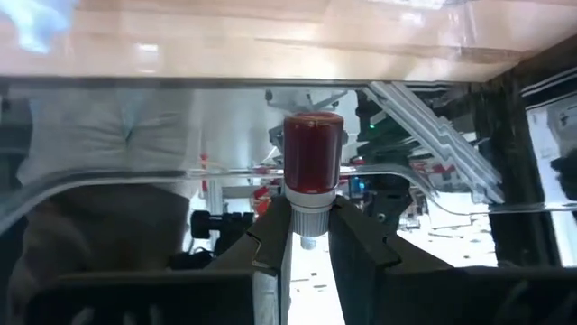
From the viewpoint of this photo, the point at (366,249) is 0.069 metres away.
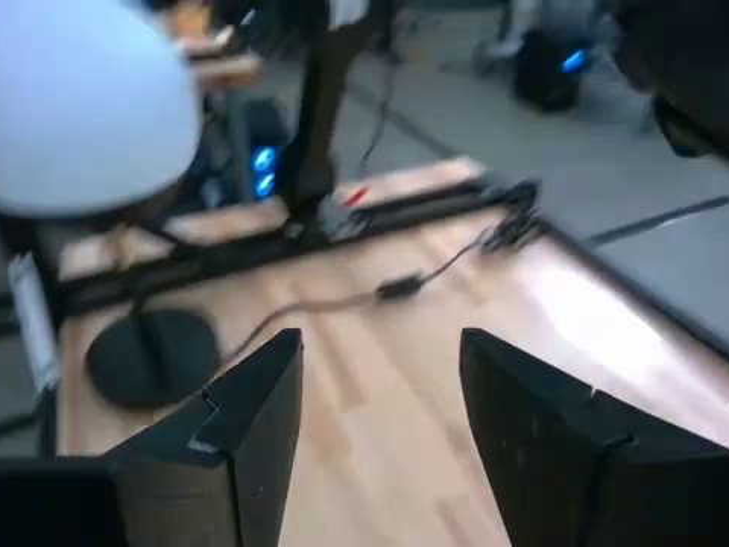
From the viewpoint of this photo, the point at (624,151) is 3.087 metres away.
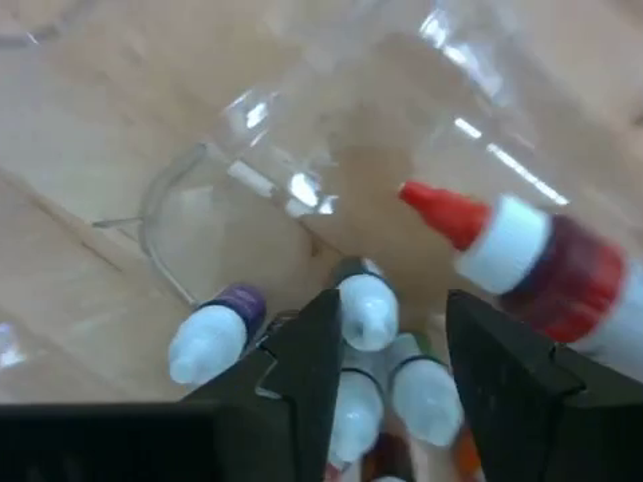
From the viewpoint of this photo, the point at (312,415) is 0.070 metres away.
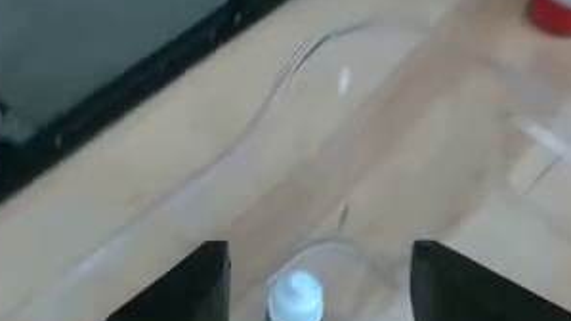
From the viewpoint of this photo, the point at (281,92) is 0.292 metres away.
